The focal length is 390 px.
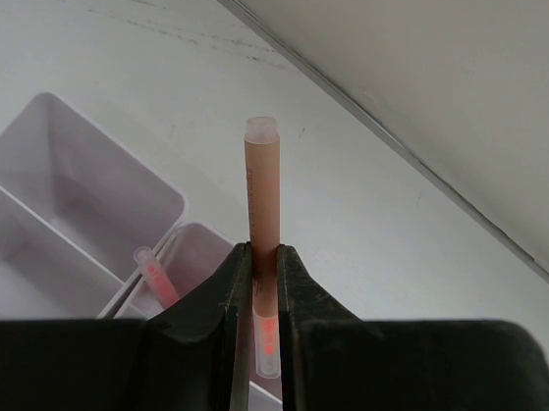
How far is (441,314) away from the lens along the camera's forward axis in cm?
37.4

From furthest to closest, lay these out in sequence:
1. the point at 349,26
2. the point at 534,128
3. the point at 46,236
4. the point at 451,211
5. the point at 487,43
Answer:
the point at 451,211 > the point at 349,26 > the point at 534,128 > the point at 487,43 > the point at 46,236

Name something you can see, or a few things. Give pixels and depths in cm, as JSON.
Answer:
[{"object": "thin red-pink pen", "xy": [262, 185], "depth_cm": 12.4}]

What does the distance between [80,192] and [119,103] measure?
0.357ft

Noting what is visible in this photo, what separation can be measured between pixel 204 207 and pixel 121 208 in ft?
0.314

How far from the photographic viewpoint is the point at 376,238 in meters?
0.384

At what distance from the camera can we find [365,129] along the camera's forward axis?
436mm

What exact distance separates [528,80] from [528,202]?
14.5cm

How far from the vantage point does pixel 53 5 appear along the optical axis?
14.47 inches

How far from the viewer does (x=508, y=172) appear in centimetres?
40.5

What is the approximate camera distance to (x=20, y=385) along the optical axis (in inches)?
1.23

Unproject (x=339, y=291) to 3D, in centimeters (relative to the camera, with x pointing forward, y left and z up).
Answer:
(34.8, -5.9, -7.9)

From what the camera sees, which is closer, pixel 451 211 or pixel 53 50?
pixel 53 50

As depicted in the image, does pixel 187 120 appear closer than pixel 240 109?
Yes

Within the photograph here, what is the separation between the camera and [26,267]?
10.78 inches

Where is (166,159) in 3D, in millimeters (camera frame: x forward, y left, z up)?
(344, 96, 41)

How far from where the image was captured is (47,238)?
206mm

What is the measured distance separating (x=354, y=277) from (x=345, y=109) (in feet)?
0.638
